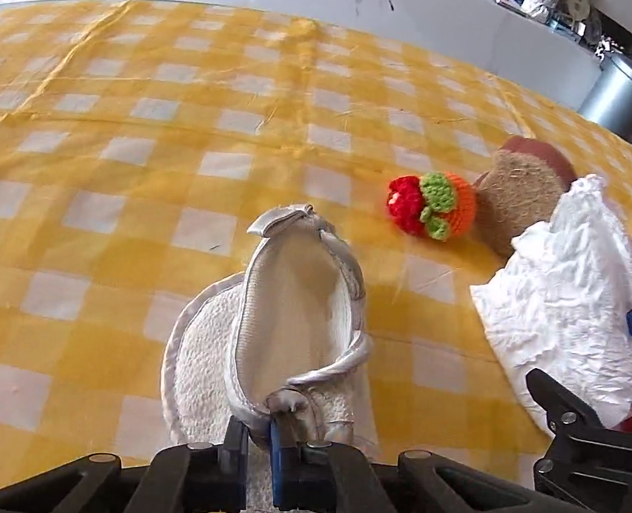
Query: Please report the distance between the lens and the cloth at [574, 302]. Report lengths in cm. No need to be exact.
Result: 20 centimeters
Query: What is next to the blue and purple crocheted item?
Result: The crocheted item is actually red, green and orange, and a brown fuzzy object is next to it.
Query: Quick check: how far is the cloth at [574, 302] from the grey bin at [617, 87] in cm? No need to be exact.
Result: 173 centimeters
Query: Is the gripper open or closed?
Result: The gripper is closed on the pale fabric item.
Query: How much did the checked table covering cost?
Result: Can't tell from the photo.
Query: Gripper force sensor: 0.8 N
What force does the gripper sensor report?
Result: 0.8 N
